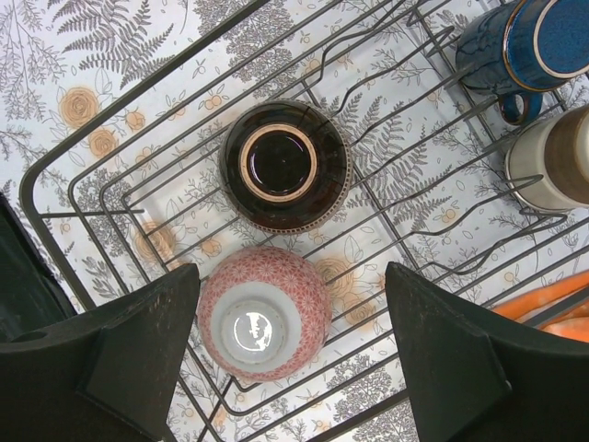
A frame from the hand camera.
Find the distance between the mug seen at (525, 41) and the camera. Measure in centimetres.
=> Looking through the camera, the mug seen at (525, 41) is about 22.0 cm away.
Which is farther away in this picture, the surface at (82, 322) or the beige cup seen at (552, 161)?
=> As for the surface at (82, 322) and the beige cup seen at (552, 161), the farther away is the beige cup seen at (552, 161).
In the actual world, the beige cup seen at (552, 161) is how far from the surface at (82, 322), in centimetres?
=> The Euclidean distance from the beige cup seen at (552, 161) to the surface at (82, 322) measures 28.2 cm.
I want to know how far the pink bowl seen at (265, 314) is from the camera. Measure in centimetres.
=> Seen from the camera, the pink bowl seen at (265, 314) lies at a depth of 25.9 cm.
I'm wondering how far the pink bowl seen at (265, 314) is from the surface at (208, 100). Measure in centimetres.
=> As the crow flies, the surface at (208, 100) to the pink bowl seen at (265, 314) is 20.4 cm.
What is the depth value of the brown bowl seen at (286, 166), in centimetres?
=> The estimated depth of the brown bowl seen at (286, 166) from the camera is 24.9 cm.
